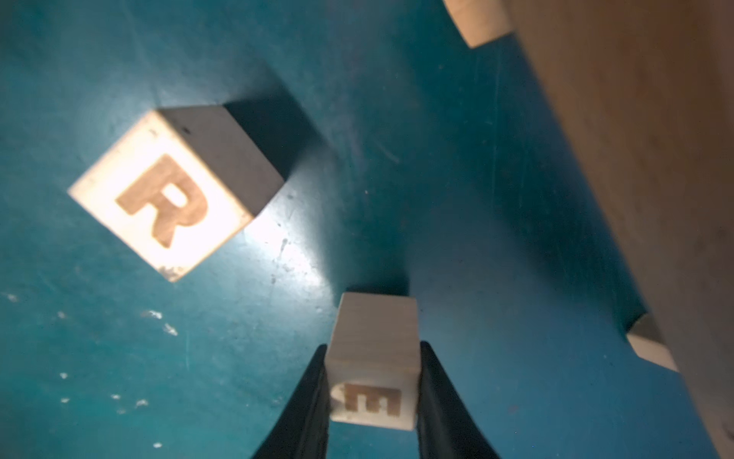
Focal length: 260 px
Operator: What depth would a depth sensor at the camera report for the point at (436, 155)? Use mm. No need to be exact.
Robot: The depth is 90 mm.
Operator: Find the difference in distance from the camera, the point at (460, 336) versus the point at (309, 396). Use mm. No need to be exact.
Robot: It's 49 mm deeper.
Operator: Tell me if the point at (71, 300) is nearer to the camera than 60 mm.
Robot: no
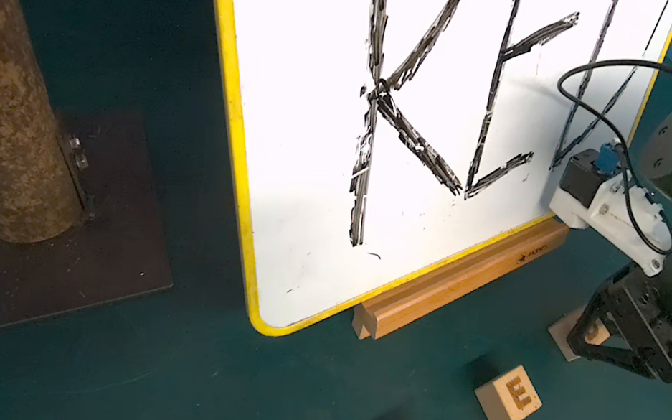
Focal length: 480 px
Operator: What depth would a depth sensor at the camera report for the point at (447, 28)? Use mm. No need to be exact.
Robot: The depth is 230 mm.
Operator: Find the difference in distance from the camera, the point at (368, 344) versus the point at (315, 92). Use mm. No need to be exact.
Robot: It's 140 mm deeper.
Operator: Tell me if the point at (256, 413) is nearer to the camera than 750 mm.
Robot: yes
